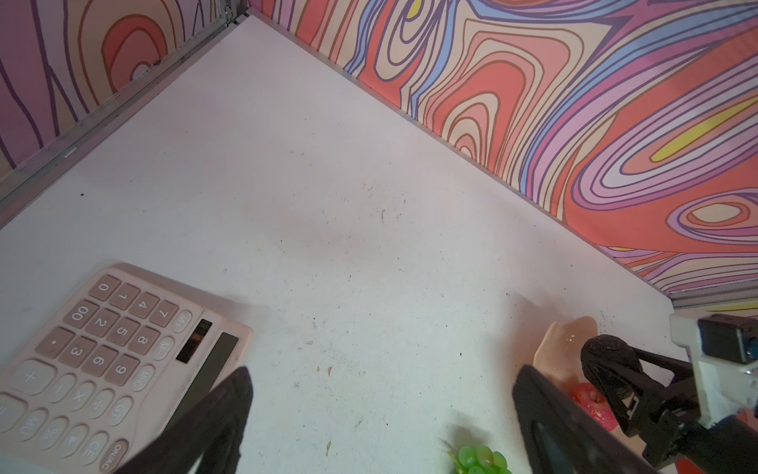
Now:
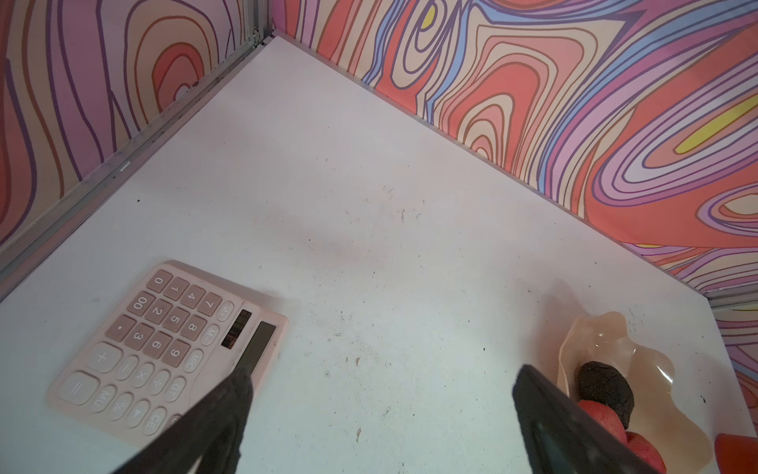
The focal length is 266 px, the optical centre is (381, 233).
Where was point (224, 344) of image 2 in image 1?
[179, 358]
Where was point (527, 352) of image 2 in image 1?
[503, 356]
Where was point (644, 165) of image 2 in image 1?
[622, 171]
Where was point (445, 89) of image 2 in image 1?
[431, 84]
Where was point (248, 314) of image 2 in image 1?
[207, 325]
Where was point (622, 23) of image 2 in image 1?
[608, 27]
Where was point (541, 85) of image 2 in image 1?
[526, 85]
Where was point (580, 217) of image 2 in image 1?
[559, 219]
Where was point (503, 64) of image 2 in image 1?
[490, 61]
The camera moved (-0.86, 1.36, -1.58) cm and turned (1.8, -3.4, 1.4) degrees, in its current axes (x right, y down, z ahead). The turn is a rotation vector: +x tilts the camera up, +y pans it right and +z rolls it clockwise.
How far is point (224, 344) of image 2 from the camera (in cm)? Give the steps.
In image 1: (179, 358)
Lens distortion: small
Corrected for the turn = (179, 358) rotated by (-1.8, 3.4, -1.4) degrees = (203, 367)
Parallax in y = 367 − 344 = 23 px
Pixels from centre = 367 − 233 = 134 px
Depth = (focal length × move down − pixels from centre × move ahead) ÷ parallax = (266 × 1.36 − 134 × (-1.58)) ÷ 23 = (361.76 − (-211.72)) ÷ 23 = 573.48 ÷ 23 = 24.9 cm
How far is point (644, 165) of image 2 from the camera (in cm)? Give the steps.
In image 1: (622, 171)
Lens distortion: small
Corrected for the turn = (622, 171) rotated by (-1.8, 3.4, -1.4) degrees = (649, 170)
Parallax in x = 649 − 644 = 5 px, too small to triangulate
Estimated depth ≈ 50.6 cm
